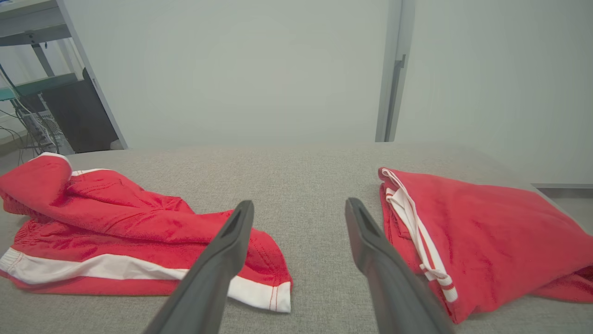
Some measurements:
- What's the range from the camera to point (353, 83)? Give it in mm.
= 689
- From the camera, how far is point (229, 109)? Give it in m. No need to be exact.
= 0.76
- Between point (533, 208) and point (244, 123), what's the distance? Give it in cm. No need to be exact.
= 74
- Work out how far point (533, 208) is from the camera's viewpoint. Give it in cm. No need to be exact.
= 23
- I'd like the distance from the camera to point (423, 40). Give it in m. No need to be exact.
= 0.61
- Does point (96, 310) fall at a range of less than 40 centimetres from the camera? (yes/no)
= Yes.
